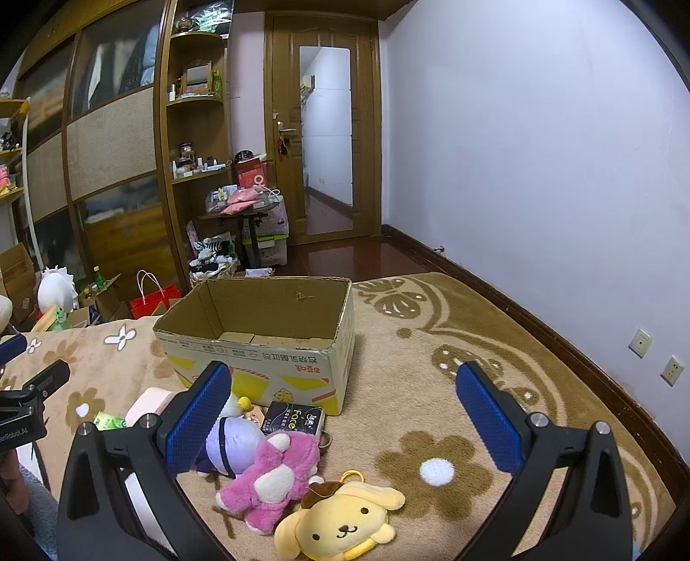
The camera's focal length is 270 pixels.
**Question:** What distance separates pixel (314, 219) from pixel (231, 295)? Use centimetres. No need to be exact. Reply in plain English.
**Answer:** About 185cm, straight-line.

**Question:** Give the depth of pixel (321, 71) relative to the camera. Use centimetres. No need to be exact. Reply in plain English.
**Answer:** The camera is 158cm from pixel (321, 71).

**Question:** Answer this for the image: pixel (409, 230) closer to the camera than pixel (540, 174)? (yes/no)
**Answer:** no

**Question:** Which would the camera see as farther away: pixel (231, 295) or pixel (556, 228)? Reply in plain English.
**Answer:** Pixel (556, 228), I'd say.

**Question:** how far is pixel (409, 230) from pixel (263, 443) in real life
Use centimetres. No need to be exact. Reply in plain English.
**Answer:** Estimated: 194cm.

